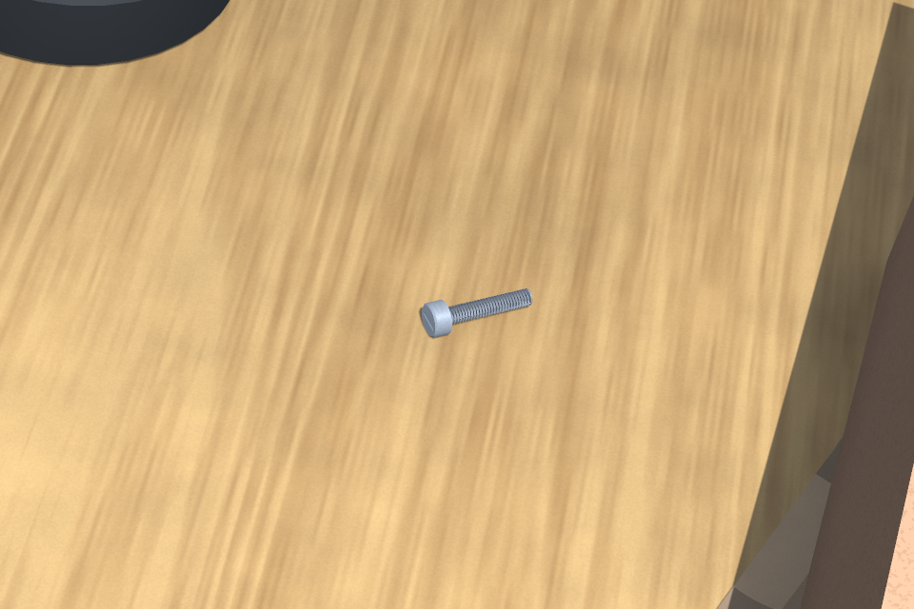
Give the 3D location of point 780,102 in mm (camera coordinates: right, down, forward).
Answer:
(117, -73, 954)

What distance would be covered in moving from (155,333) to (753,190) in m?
0.22

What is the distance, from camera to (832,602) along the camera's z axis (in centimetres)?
70.3

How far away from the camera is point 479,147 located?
914mm

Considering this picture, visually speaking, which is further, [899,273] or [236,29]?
[236,29]

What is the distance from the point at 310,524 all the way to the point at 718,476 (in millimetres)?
132

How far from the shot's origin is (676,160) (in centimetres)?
92.5

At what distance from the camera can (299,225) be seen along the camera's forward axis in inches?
34.47

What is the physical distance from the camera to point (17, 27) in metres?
0.89

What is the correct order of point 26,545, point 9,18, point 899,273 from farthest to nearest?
point 9,18, point 899,273, point 26,545

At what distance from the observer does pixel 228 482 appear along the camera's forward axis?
2.623 ft

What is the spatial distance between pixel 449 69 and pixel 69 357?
19.3 centimetres

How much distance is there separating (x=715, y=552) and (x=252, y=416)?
0.488 feet

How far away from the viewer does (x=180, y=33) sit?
0.92m

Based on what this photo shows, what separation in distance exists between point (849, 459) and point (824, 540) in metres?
0.03

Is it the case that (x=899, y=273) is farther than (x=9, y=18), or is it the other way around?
(x=9, y=18)

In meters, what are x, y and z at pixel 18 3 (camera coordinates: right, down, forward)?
(-0.147, -0.101, 0.885)

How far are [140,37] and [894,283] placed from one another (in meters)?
0.27

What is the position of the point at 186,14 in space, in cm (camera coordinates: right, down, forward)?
(-9.3, -10.0, 91.0)

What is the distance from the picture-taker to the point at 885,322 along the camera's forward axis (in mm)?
826

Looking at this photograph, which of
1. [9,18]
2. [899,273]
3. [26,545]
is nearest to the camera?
[26,545]

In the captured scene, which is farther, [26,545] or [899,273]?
[899,273]

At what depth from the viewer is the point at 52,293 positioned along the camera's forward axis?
2.752ft
